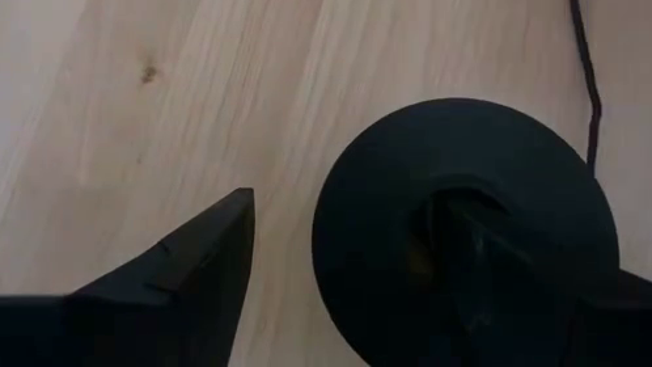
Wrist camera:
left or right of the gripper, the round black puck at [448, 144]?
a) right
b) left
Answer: a
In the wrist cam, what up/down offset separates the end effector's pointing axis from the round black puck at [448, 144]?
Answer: Up 0.7 inches.
